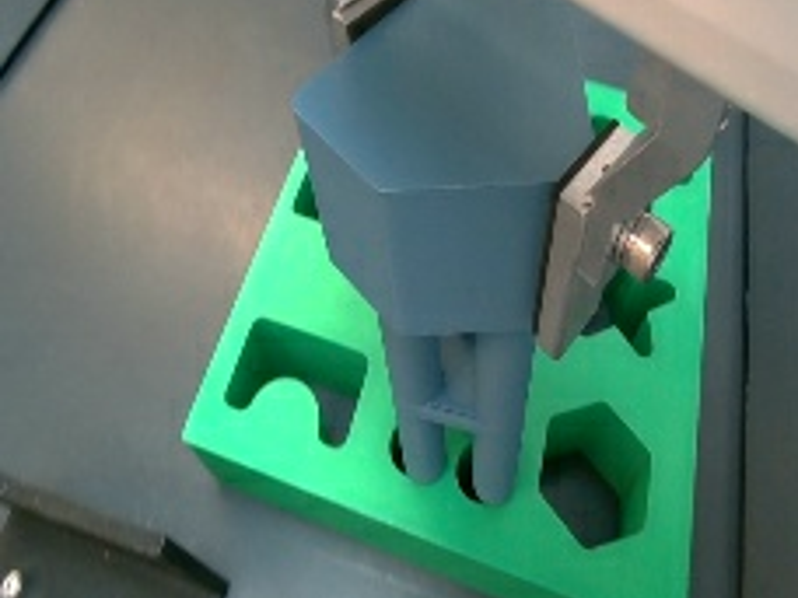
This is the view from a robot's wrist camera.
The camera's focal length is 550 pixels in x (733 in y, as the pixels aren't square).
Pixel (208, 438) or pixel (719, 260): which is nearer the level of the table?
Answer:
pixel (719, 260)
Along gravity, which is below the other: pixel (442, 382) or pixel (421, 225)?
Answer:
pixel (442, 382)
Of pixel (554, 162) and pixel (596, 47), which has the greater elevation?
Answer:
pixel (554, 162)
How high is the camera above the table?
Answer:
28.8 centimeters
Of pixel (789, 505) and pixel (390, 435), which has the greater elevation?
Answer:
pixel (390, 435)
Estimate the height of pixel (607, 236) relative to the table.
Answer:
19.2 centimeters
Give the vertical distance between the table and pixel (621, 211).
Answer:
19.7 centimeters
